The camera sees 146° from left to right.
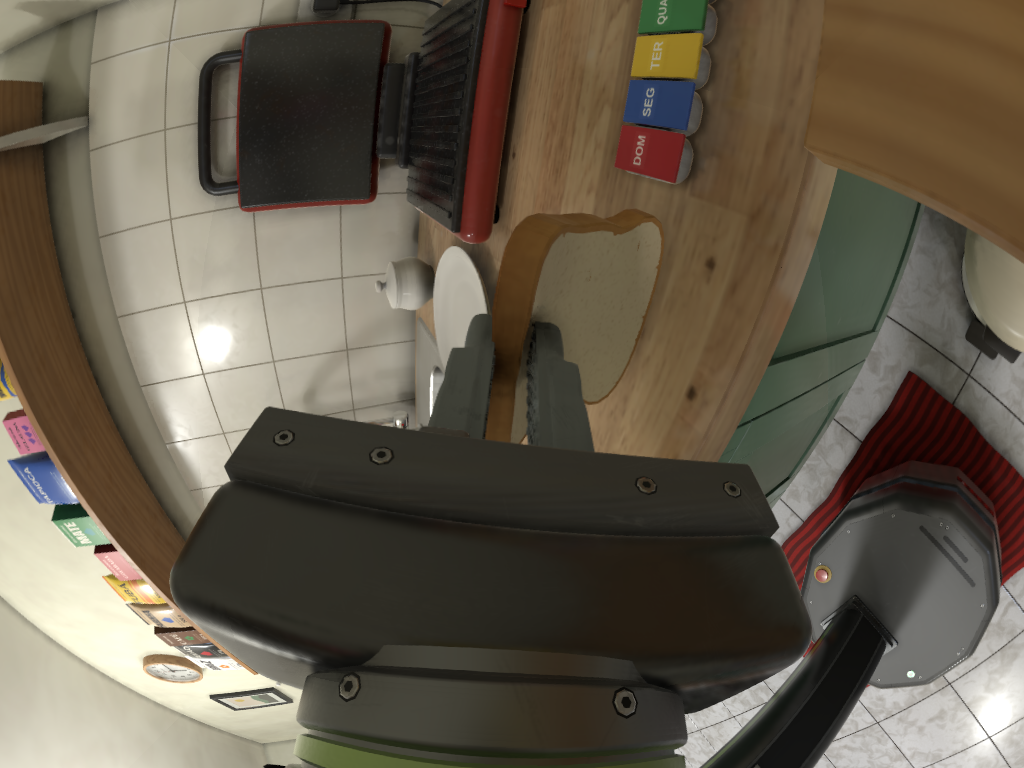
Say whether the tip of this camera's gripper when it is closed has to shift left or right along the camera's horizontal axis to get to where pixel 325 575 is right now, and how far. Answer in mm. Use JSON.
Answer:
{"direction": "left", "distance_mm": 27}

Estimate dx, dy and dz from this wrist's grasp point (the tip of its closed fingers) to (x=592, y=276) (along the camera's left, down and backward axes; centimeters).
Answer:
(-3.4, -2.9, -0.6)

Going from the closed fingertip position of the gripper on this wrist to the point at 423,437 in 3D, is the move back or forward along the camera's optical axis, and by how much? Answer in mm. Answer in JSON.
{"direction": "back", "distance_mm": 87}

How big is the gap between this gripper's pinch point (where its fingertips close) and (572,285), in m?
0.034

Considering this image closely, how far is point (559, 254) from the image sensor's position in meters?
0.137

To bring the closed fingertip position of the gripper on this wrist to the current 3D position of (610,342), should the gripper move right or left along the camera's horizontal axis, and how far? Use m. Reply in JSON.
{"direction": "right", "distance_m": 0.051}

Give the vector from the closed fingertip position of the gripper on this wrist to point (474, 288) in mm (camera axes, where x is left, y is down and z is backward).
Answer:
(46, -98, -314)

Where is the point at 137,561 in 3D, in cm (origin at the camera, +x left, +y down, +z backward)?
(74.7, 35.4, -49.7)

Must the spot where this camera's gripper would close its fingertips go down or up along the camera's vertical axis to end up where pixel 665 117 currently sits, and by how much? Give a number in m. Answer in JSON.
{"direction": "up", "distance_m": 0.123}

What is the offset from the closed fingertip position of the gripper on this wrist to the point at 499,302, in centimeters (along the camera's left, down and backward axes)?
(0.5, -0.9, 3.2)

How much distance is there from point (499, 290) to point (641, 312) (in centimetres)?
10.9

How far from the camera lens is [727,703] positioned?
1158 millimetres

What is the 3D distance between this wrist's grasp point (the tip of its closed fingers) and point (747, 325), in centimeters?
12.6

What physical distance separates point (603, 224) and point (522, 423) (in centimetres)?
9.2

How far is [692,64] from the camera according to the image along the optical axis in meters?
0.144

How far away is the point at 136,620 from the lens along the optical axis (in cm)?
80.6

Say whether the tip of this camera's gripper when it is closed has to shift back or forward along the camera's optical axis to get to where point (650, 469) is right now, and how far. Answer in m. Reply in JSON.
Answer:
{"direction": "back", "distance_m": 0.086}

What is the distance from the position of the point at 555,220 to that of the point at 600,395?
0.120 metres

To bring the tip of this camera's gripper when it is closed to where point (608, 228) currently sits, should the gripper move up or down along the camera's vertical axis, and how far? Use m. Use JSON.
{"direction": "up", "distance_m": 0.047}

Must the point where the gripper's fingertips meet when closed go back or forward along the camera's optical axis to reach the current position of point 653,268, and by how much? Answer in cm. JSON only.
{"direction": "forward", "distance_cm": 3.0}
